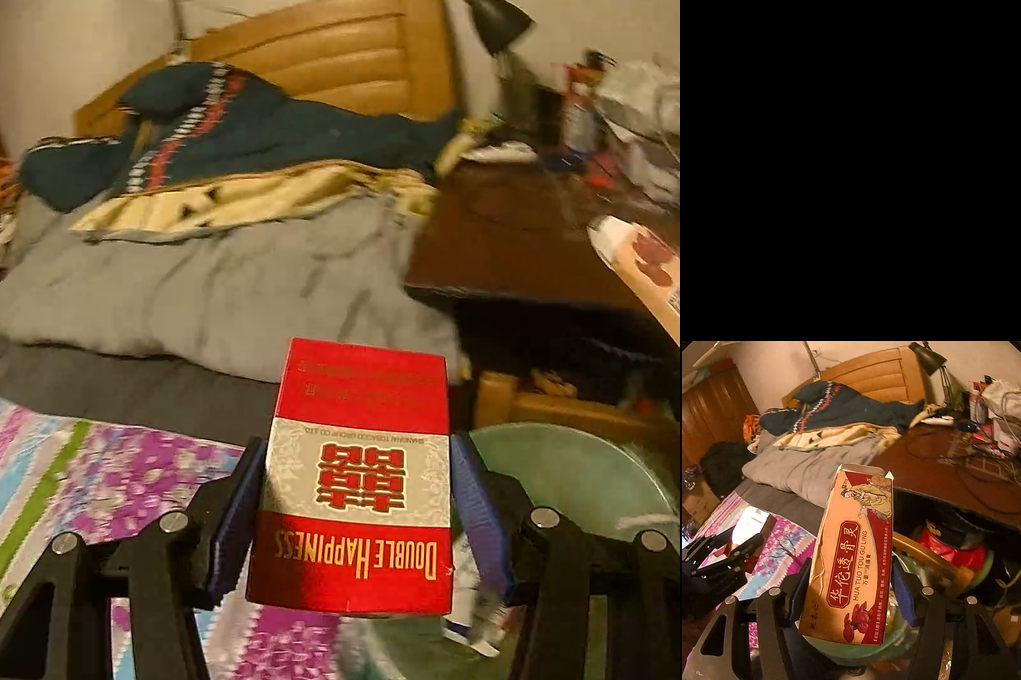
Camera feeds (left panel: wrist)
Please identify which of the red Double Happiness cigarette box seen at <357, 477> and the flowered sheet seen at <39, 471> is nearest the camera.
Answer:
The red Double Happiness cigarette box
Would a 2cm slot accommodate the red Double Happiness cigarette box seen at <357, 477> widthwise? Return a boolean.
Answer:
False
